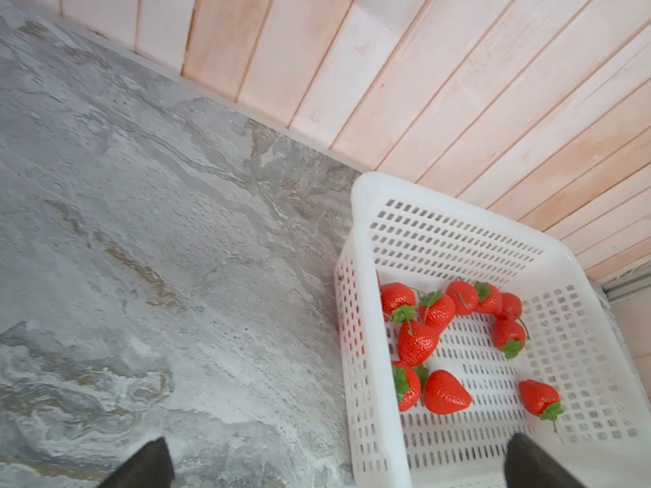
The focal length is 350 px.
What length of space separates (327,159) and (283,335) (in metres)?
0.227

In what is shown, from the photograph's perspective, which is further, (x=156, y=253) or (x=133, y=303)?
(x=156, y=253)

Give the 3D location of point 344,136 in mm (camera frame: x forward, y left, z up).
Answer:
(474, -26, 135)

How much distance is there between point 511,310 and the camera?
1.373 feet

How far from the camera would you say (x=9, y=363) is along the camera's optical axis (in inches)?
8.34

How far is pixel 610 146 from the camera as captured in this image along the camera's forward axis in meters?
0.476

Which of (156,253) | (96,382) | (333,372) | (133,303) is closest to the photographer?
(96,382)

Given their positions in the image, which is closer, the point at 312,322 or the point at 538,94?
the point at 312,322

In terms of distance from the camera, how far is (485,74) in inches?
15.96

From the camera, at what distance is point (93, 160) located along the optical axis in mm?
298

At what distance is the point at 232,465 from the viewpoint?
240mm

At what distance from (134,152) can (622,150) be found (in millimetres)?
615

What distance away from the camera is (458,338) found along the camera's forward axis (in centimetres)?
40.1

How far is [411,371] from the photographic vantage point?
0.998 feet

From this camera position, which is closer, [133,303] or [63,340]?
[63,340]

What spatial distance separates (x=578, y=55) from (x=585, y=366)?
12.93 inches

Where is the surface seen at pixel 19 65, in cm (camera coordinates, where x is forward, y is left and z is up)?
(30.6, 25.8, 14.1)

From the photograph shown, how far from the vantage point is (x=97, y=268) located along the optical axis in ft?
0.851

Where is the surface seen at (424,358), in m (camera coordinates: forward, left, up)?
(0.333, -0.097, -0.105)

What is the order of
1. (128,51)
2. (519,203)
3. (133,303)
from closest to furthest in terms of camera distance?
(133,303) < (128,51) < (519,203)

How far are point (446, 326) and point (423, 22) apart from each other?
0.302 meters

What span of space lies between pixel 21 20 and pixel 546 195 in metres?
0.675

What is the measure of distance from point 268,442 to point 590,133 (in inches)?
20.85
